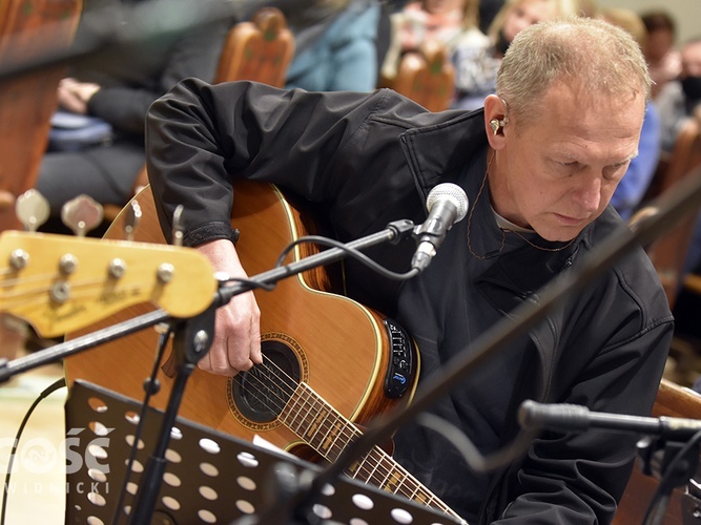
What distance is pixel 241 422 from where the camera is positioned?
13.7 ft

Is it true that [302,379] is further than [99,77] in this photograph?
Yes

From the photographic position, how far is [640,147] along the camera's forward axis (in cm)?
973

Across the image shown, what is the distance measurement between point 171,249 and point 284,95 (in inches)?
76.0

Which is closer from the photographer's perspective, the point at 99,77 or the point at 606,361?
the point at 99,77

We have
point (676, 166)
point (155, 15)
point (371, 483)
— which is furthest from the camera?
point (676, 166)

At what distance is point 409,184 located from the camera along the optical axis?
14.1 ft

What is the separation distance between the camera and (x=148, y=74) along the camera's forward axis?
763 centimetres

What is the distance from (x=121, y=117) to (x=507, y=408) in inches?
149

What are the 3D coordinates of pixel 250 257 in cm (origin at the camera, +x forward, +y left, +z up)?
(439, 23, 1)

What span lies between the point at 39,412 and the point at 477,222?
300 cm

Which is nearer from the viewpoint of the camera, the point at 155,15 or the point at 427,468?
the point at 155,15

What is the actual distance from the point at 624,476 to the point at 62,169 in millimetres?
4013

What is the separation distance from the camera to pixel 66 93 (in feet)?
25.9

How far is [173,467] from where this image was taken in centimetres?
322

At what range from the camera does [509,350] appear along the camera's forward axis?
13.5 ft

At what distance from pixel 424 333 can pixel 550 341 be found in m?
0.37

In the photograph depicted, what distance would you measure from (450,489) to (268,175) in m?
0.84

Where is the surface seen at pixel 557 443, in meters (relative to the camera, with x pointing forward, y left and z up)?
(3.81, -0.41, -0.36)

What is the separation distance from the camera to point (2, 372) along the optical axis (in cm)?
247

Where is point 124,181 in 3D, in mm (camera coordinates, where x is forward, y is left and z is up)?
(7511, 875, 315)

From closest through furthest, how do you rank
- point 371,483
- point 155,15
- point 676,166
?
1. point 155,15
2. point 371,483
3. point 676,166

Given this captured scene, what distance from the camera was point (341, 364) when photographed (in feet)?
13.3
